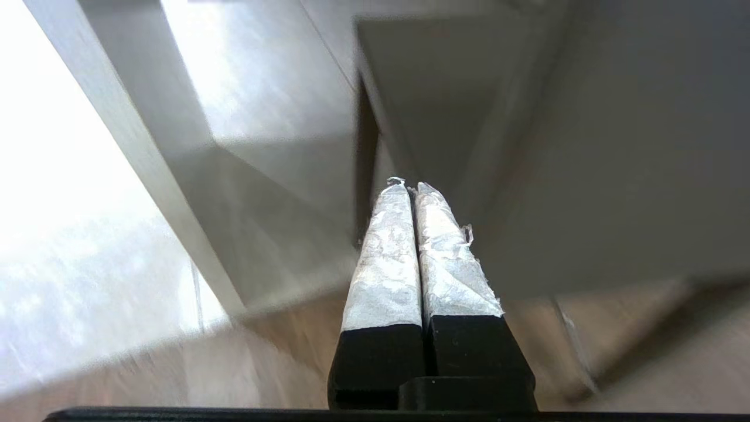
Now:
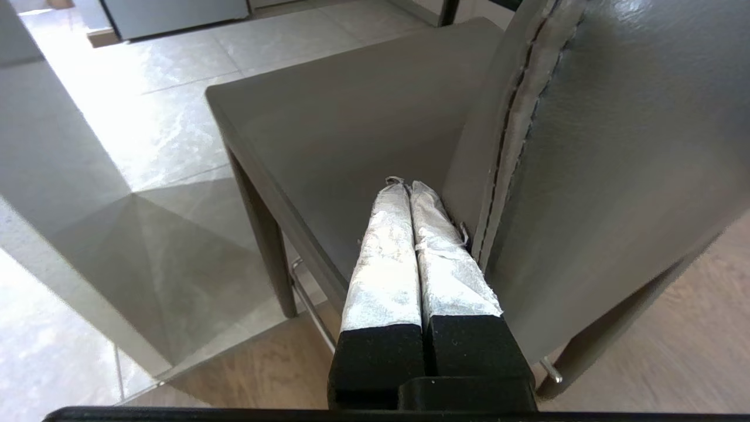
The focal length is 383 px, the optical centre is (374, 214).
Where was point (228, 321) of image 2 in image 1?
[296, 274]
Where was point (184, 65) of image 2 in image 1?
[265, 22]
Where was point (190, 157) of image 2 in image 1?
[267, 114]
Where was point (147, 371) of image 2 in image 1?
[223, 308]
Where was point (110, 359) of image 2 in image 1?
[190, 290]
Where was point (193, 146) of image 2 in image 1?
[270, 103]
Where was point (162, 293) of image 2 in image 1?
[238, 239]
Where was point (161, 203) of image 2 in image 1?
[240, 155]
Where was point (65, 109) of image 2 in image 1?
[175, 55]
